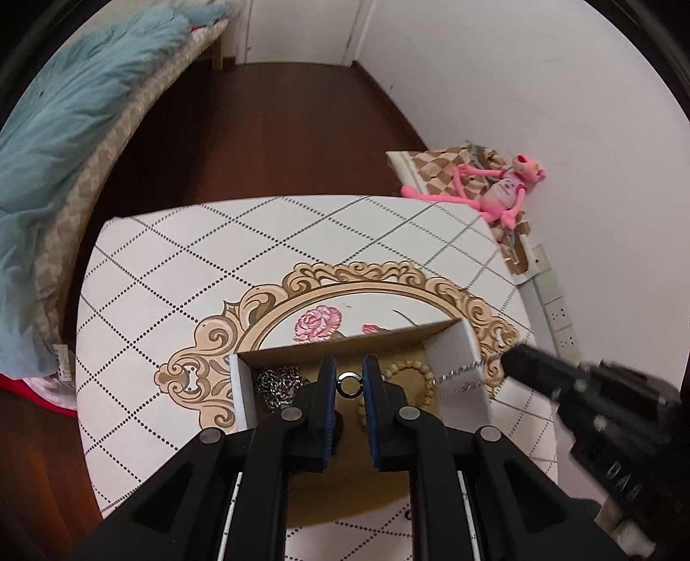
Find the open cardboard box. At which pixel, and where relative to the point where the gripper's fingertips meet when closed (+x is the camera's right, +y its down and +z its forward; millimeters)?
(457, 345), offset (93, 9, 75)

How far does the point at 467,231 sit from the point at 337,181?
722mm

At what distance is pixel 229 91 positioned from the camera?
43.62 inches

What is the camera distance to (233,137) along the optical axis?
0.937 meters

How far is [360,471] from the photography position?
0.636 ft

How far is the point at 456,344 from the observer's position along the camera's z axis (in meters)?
0.207

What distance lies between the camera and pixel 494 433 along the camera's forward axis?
0.065 meters

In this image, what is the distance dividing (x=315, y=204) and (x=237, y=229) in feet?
0.311

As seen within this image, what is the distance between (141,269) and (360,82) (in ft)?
6.462

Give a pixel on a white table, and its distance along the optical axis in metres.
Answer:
(173, 276), 0.224 metres

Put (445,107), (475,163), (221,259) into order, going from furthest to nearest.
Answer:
(445,107) > (475,163) > (221,259)

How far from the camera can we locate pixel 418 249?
309 mm

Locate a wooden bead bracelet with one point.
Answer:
(410, 371)

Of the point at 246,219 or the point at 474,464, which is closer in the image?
the point at 474,464

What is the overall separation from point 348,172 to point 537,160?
0.709 m

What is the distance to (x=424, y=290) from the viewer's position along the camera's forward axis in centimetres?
28.7

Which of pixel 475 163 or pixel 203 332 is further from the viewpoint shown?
pixel 475 163

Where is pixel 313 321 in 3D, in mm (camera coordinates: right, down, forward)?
(-31, 26, 243)

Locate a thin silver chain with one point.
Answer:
(457,373)

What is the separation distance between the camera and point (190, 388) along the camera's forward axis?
0.623ft

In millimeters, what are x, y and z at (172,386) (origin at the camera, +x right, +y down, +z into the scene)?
(-153, 82, 185)

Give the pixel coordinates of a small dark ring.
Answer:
(348,383)
